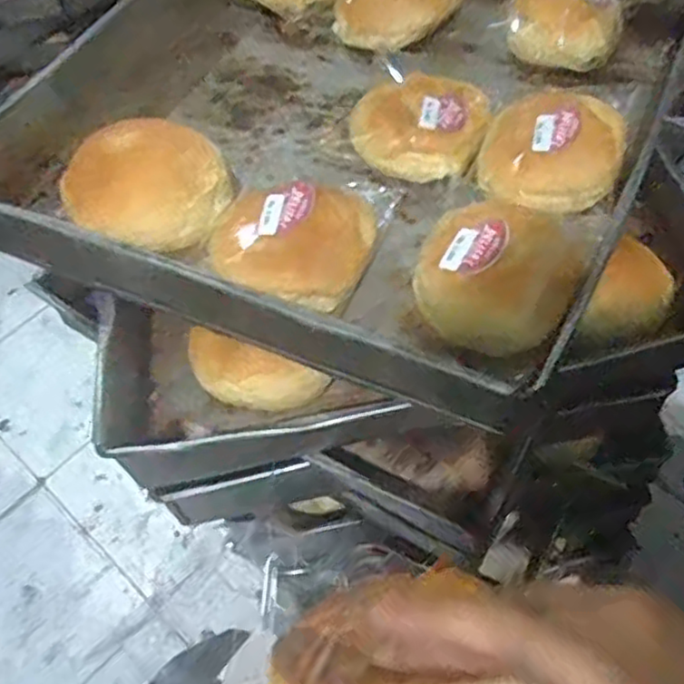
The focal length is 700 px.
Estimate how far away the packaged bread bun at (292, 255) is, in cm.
42.7
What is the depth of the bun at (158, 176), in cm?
46.5
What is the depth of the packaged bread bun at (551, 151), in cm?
45.7
